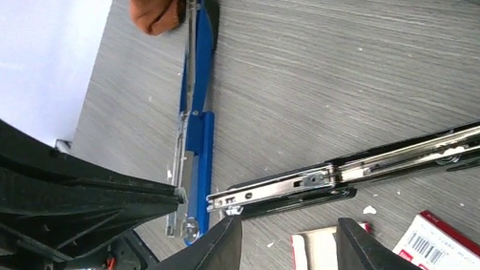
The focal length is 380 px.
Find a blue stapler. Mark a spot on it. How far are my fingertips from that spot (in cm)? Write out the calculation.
Where the fingertips would meet: at (288, 224), depth ≈ 14.9 cm
Blue stapler: at (191, 176), depth ≈ 40.4 cm
Forward = object depth − fingertip depth = 40.4 − 14.9 = 25.5 cm
Right of the fingertips ≈ -10.8 cm
Down from the fingertips ≈ -2.2 cm
Straight-line distance = √(forward² + right² + down²) = √(25.5² + (-10.8)² + (-2.2)²) = 27.8 cm
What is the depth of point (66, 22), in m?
0.625
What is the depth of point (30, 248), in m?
0.217
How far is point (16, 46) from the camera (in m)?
0.596
